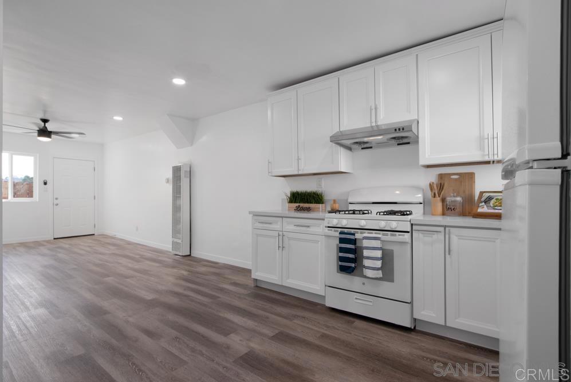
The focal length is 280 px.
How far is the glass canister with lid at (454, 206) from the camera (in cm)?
263.5
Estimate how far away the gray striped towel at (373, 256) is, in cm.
241.2
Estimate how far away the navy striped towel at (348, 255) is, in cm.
257.2
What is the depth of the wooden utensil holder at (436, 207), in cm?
267.0
